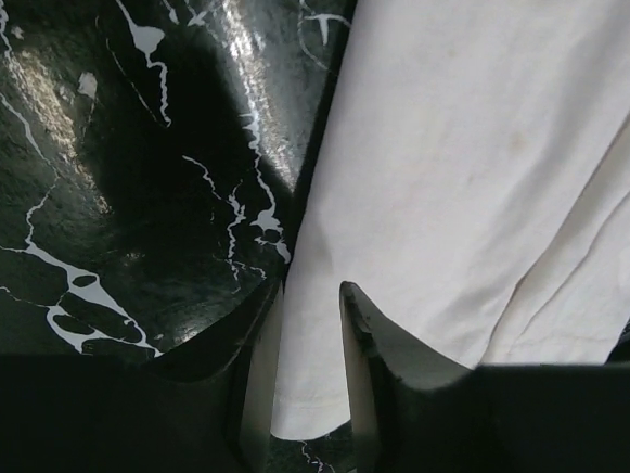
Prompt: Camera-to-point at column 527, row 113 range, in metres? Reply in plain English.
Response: Looks like 0.164 metres.

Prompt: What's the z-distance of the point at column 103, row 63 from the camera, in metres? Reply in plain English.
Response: About 0.115 metres from the camera.

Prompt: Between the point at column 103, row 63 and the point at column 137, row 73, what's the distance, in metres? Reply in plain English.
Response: Looks like 0.009 metres.

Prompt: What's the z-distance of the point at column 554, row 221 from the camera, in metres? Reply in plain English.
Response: The camera is 0.199 metres from the point at column 554, row 221.

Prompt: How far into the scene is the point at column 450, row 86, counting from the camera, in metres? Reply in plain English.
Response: It's about 0.146 metres away.

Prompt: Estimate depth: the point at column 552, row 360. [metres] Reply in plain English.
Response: The camera is 0.261 metres from the point at column 552, row 360.

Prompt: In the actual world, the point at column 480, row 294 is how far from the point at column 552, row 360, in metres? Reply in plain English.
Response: Close to 0.095 metres.

